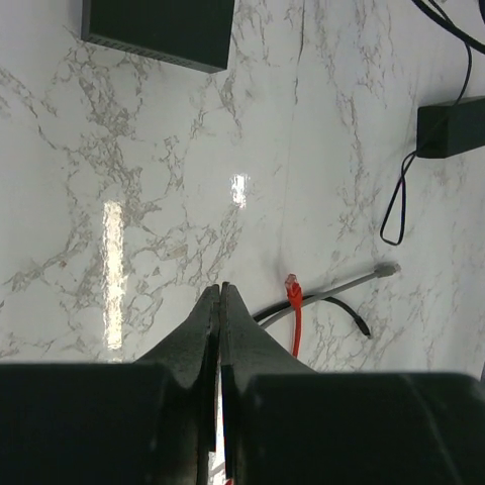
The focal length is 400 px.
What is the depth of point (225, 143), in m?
0.334
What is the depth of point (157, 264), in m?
0.326
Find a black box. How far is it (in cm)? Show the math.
Pixel: (183, 32)
Edge pixels: (82, 36), (229, 36)
Apparent size = 229 - 82 = 147 px
Actual size ≈ 10.3 cm
Distance = focal length * actual size / apparent size = 400 * 10.3 / 147 = 28.0 cm
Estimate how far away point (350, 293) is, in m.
0.467
